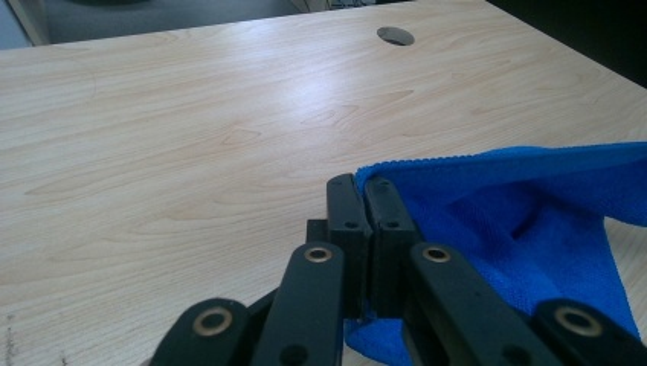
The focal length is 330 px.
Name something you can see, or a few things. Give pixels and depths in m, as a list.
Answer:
- blue fabric (519, 229): 0.231 m

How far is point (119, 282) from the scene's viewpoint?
0.181 meters

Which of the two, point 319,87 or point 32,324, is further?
point 319,87

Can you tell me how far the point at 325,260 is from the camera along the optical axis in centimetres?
7.2

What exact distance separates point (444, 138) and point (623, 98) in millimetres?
279

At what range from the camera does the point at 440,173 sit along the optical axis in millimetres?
159

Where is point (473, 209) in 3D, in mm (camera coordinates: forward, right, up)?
(226, 102, -18)

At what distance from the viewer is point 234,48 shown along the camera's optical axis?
35.0cm

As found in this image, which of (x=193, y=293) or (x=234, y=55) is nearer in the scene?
(x=193, y=293)

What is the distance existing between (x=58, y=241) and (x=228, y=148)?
0.120 m

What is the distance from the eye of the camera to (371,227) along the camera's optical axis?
0.087 m

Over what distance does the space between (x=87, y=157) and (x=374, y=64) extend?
11.24 inches

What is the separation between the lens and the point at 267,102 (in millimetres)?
299

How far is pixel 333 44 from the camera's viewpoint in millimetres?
384

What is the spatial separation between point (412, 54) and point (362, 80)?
9.7cm

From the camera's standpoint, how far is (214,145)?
25.7 cm

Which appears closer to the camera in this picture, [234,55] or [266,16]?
[234,55]

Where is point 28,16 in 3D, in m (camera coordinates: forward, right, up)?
(1.093, -0.980, 0.554)
